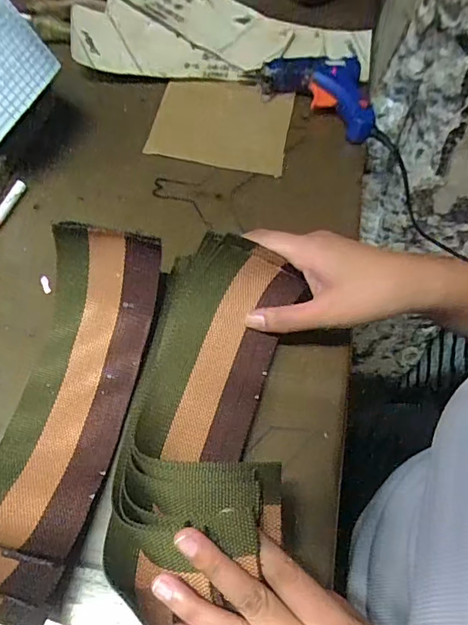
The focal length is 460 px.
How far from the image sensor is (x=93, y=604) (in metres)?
0.248

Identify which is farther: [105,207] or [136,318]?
[105,207]

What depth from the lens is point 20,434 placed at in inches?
11.75

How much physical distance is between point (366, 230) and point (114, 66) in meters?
0.326

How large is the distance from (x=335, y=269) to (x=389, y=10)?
378mm

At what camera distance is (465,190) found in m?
0.512

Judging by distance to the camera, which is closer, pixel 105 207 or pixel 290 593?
pixel 290 593

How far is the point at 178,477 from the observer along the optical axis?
0.239m

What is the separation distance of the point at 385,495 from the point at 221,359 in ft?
0.579

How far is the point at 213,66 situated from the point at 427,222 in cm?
28.3

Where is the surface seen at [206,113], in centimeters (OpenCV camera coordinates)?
(-3.4, -19.6, 53.7)

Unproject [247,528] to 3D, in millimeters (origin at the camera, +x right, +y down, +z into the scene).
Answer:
(6, 112, 223)

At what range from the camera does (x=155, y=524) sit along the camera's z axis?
227 millimetres

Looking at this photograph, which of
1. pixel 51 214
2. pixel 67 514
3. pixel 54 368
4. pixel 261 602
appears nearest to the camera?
pixel 261 602

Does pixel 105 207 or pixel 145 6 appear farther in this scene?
pixel 145 6

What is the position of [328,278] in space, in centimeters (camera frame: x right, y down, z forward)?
(6.1, -1.7, 33.1)

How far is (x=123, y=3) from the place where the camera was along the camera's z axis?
570 millimetres

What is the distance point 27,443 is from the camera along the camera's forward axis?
0.294 m

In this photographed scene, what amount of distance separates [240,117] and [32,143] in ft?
0.694

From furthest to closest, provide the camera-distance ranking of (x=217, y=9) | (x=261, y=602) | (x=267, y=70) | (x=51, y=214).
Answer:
(x=217, y=9) → (x=267, y=70) → (x=51, y=214) → (x=261, y=602)

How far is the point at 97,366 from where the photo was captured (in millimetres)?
338

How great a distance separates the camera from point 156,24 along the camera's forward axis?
1.873ft

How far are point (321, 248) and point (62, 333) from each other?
19.6cm
